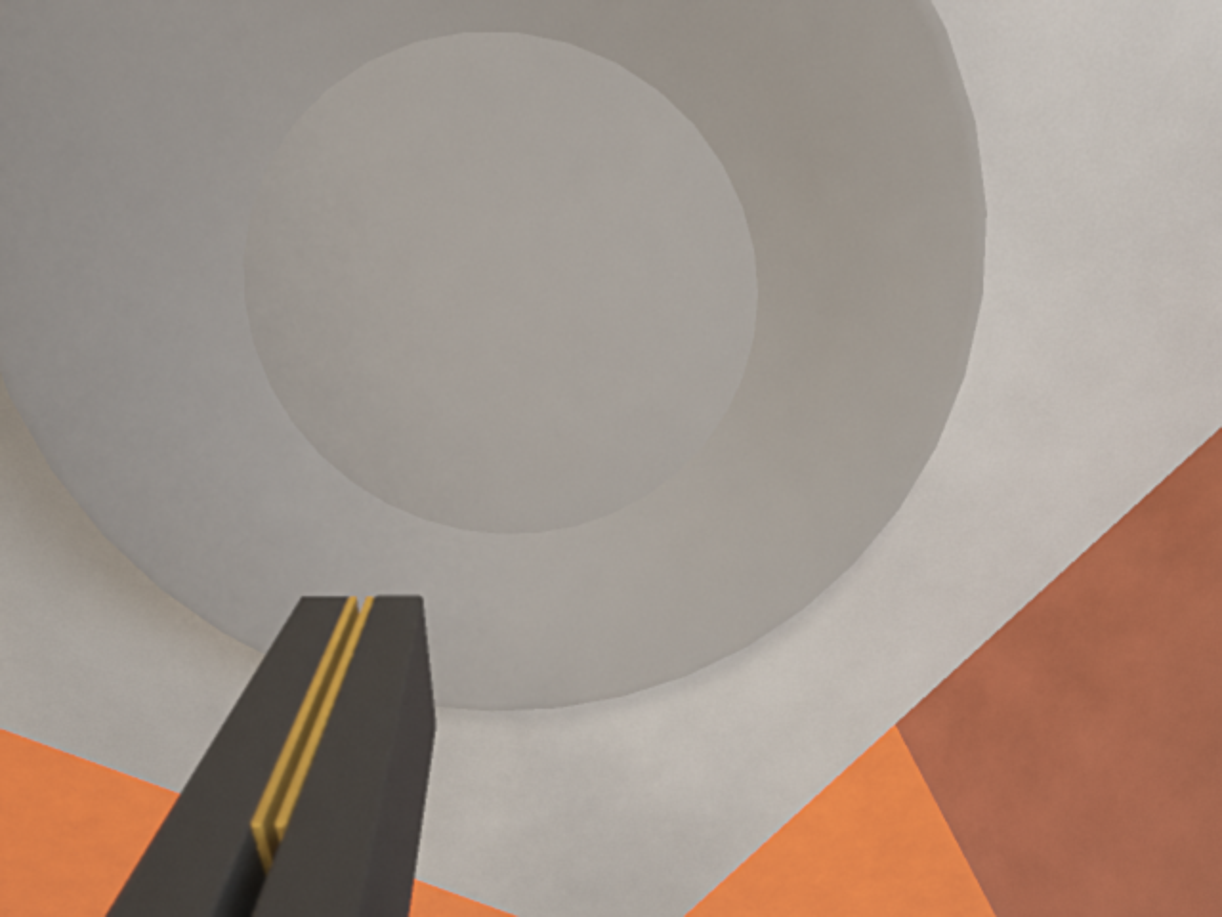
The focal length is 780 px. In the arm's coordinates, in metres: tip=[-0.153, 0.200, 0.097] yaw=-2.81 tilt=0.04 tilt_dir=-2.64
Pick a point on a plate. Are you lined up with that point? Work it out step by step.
Plate: at (491, 308)
Where the gripper would land: (467, 344)
Error right in the picture ≈ 0.006 m
Error up in the picture ≈ 0.008 m
Picture right, in the arm's axes = (cos(yaw), sin(yaw)) = (cos(-2.81), sin(-2.81)) = (-0.946, -0.326)
Picture up, in the arm's axes = (-sin(yaw), cos(yaw)) = (0.326, -0.946)
Move = error right * picture right + error up * picture up = 0.006 * (-0.946, -0.326) + 0.008 * (0.326, -0.946) = (-0.003, -0.010) m
New position = tip + move = (-0.153, 0.200) + (-0.003, -0.010) = (-0.156, 0.190) m
Distance to move = sqrt((-0.003)^2 + (-0.010)^2) = 0.010 m
Lined up (within 0.02 m)? 0.010 < 0.02, so yes
